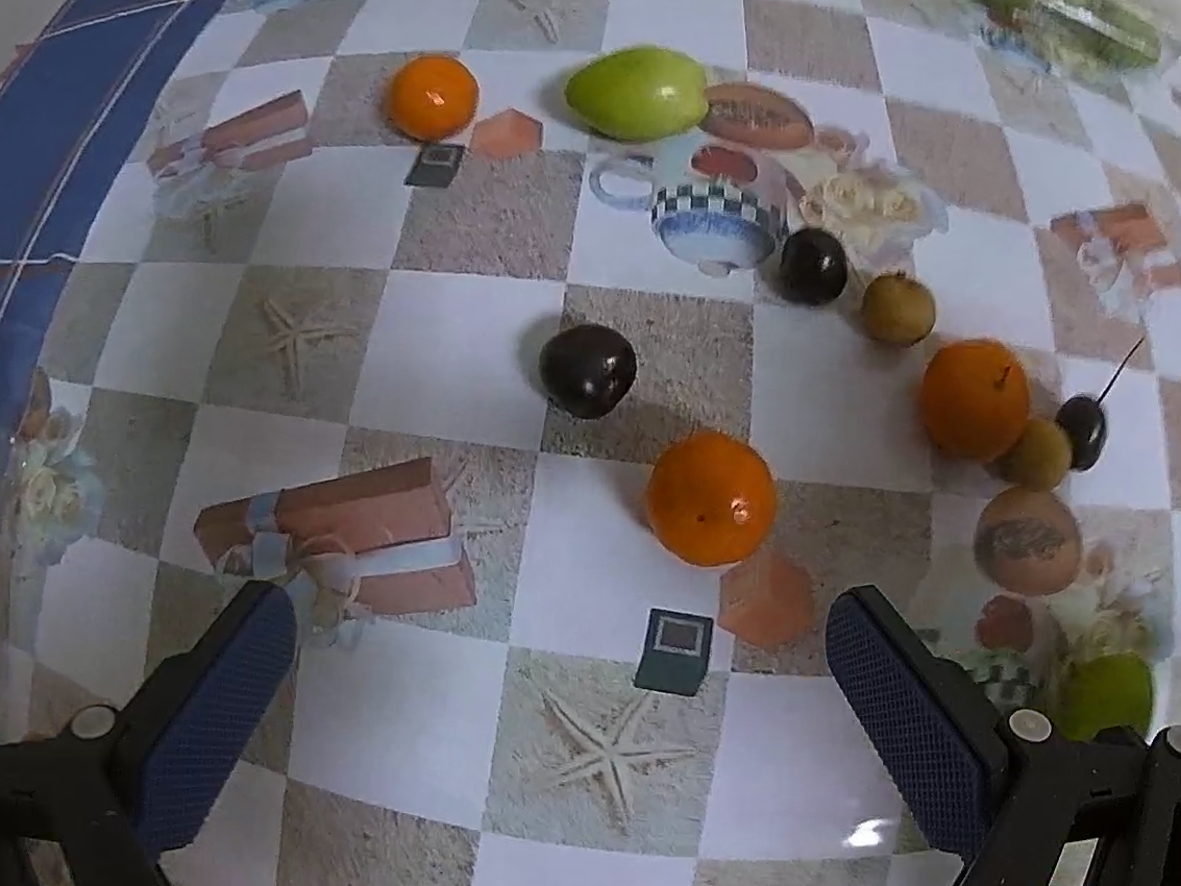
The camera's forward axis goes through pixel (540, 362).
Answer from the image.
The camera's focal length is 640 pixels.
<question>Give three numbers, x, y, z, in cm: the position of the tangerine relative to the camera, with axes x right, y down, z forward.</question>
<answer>[4.2, 2.6, 16.7]</answer>
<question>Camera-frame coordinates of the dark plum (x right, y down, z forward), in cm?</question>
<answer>[0.9, -0.9, 19.1]</answer>
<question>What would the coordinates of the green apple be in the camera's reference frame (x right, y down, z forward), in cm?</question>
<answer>[3.1, -11.4, 21.9]</answer>
